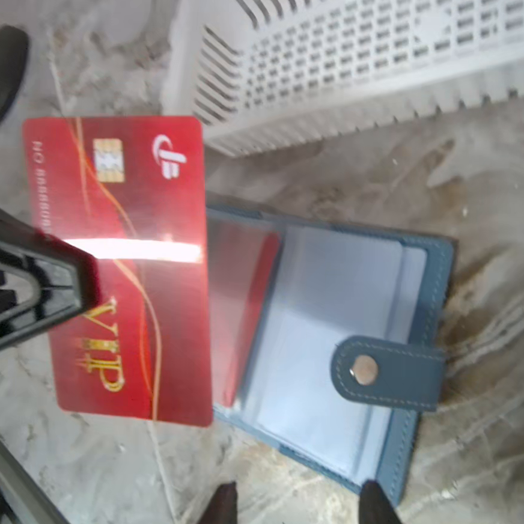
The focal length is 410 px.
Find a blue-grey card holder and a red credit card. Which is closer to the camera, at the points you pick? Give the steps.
Blue-grey card holder: at (411, 365), depth ≈ 14.4 cm
Red credit card: at (115, 172), depth ≈ 11.3 cm
Compare the depths: 11.3 < 14.4
Answer: red credit card
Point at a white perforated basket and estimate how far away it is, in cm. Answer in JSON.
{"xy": [363, 22], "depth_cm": 20.9}
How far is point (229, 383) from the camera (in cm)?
20.5
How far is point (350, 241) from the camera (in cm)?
18.6
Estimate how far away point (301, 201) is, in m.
0.214
